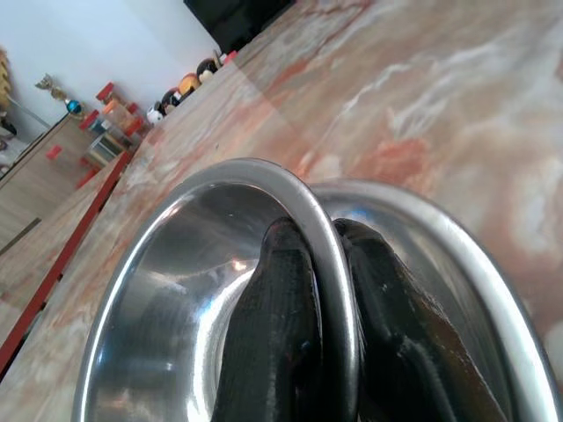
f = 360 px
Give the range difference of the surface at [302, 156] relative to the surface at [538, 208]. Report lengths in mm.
Approx. 151 mm.
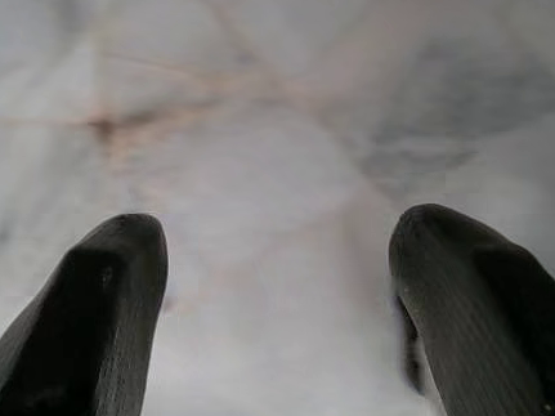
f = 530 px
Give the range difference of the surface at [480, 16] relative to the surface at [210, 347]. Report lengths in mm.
Approx. 116 mm.
